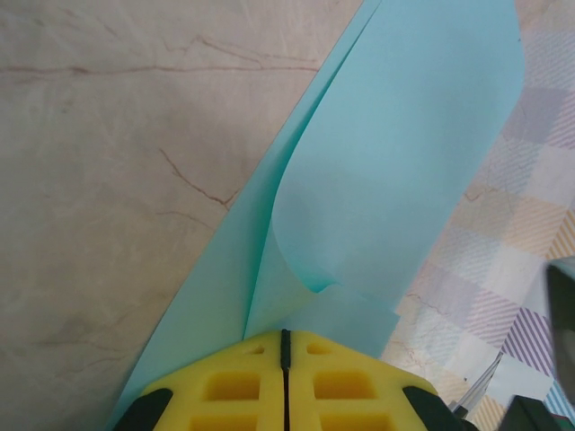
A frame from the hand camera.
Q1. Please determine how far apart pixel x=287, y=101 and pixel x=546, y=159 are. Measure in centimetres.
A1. My estimate is 27.7 centimetres.

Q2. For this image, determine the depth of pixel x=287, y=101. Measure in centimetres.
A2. Depth: 6.6 centimetres.

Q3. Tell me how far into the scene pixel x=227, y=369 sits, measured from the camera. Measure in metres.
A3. The camera is 0.070 metres from pixel x=227, y=369.

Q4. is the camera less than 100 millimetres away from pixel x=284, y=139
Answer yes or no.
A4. yes

